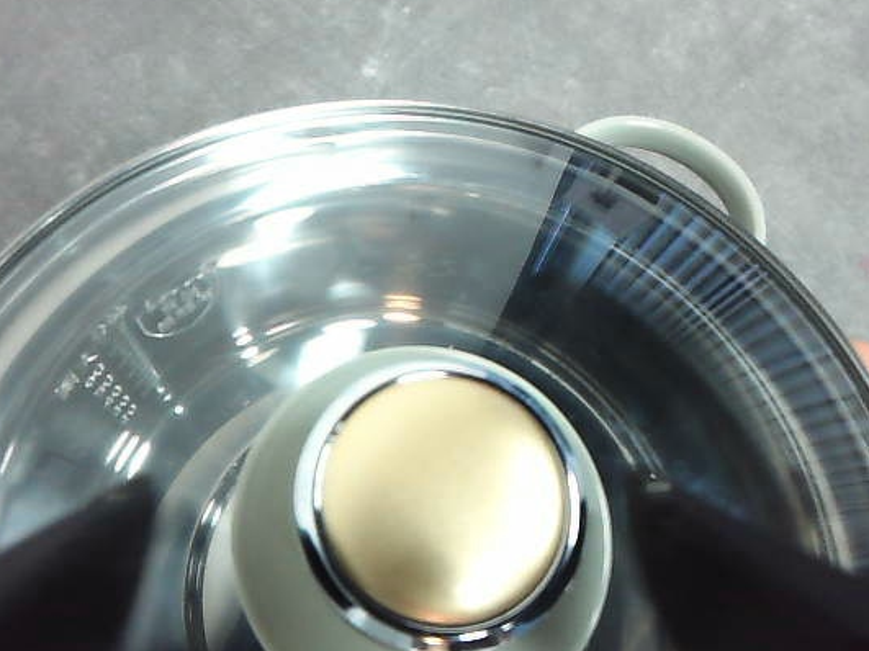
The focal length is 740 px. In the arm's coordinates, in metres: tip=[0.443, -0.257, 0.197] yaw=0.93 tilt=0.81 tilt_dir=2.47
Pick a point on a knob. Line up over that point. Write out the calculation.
Knob: pixel (442, 507)
Spot straight below the gripper: (389, 492)
Offset right in the picture ≈ 0.008 m
Offset up in the picture ≈ -0.006 m
Picture right, in the arm's axes = (cos(yaw), sin(yaw)) = (cos(0.93), sin(0.93)) = (0.598, 0.802)
Picture up, in the arm's axes = (-sin(yaw), cos(yaw)) = (-0.802, 0.598)
Move = offset right × picture right + offset up × picture up = 0.008 × (0.598, 0.802) + (-0.006) × (-0.802, 0.598) = (0.010, 0.003) m
Goal = tip + move = (0.443, -0.257) + (0.010, 0.003) = (0.453, -0.254) m
Distance to move = √(0.010² + 0.003²) = 0.010 m
Already lined up (within 0.02 m)? 0.010 < 0.02, so yes
